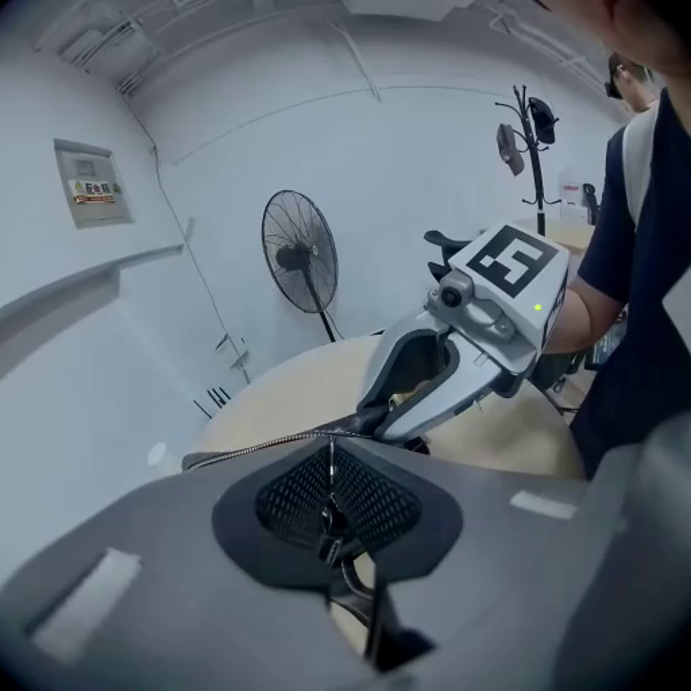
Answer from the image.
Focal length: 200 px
Side to side, the width of the fan is about forty-one centimetres.
The distance from the camera to the fan comes out to one hundred seventeen centimetres.
